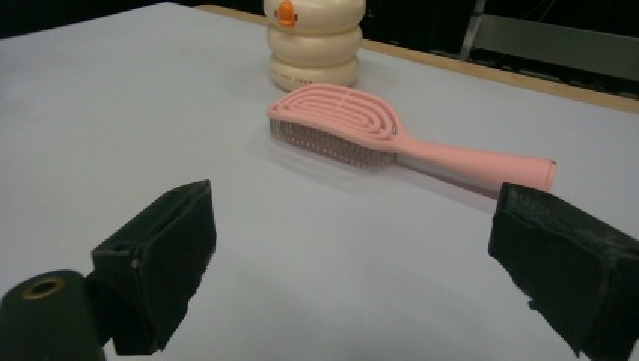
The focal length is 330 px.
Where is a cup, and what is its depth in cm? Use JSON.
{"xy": [315, 45], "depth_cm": 31.7}
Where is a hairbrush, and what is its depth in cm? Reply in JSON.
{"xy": [354, 136], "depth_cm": 24.5}
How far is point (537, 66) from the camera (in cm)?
180.0
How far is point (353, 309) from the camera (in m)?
0.177
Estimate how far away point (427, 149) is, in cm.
24.8
